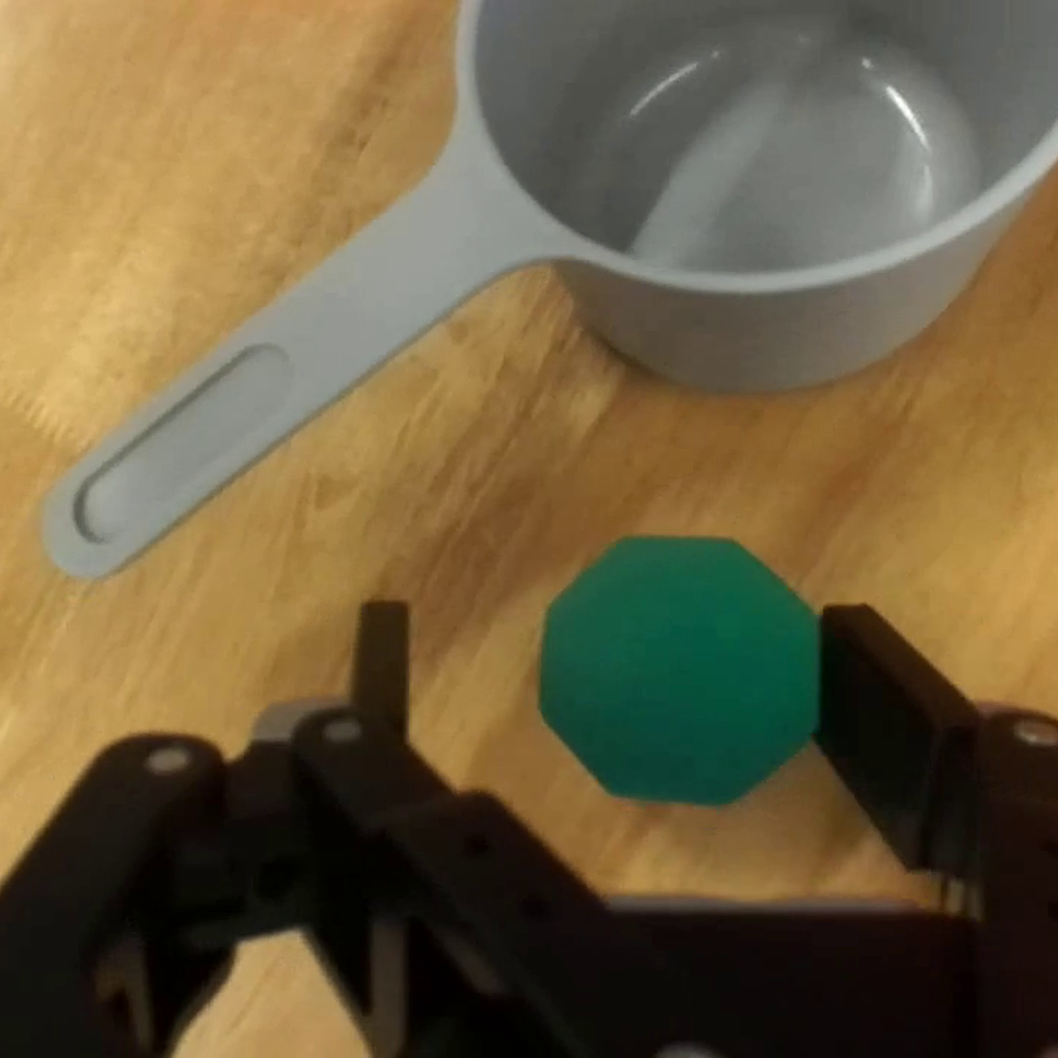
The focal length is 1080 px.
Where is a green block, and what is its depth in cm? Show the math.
Location: (681, 630)
Opposite edges: (540, 662), (819, 678)
Apparent span = √((819 − 540)² + (678 − 662)²) = 279 px
Physical span ≈ 3.7 cm
Depth = focal length × physical span ÷ apparent span = 1080 × 3.7 ÷ 279 = 14.3 cm
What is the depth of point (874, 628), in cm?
15.2
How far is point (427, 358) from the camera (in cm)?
21.3
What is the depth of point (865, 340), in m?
0.166
